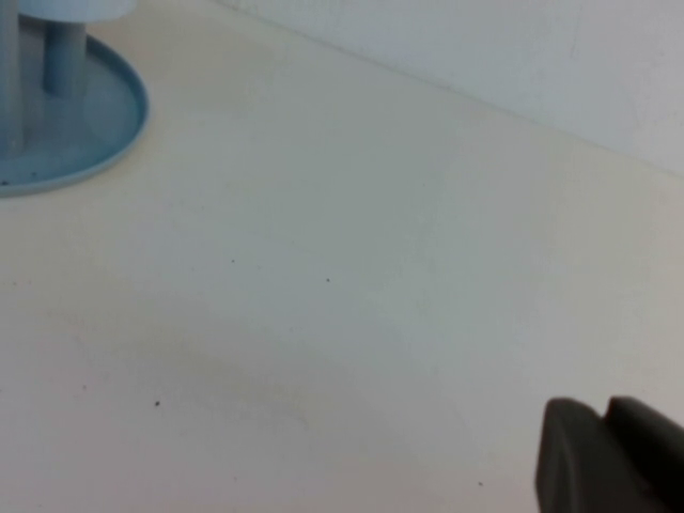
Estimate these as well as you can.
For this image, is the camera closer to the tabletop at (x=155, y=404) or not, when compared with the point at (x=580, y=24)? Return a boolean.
True
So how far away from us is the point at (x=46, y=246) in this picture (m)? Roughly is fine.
0.30 m from the camera.
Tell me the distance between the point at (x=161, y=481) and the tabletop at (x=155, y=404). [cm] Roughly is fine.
Estimated: 3 cm.
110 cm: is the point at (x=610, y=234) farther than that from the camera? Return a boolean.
False
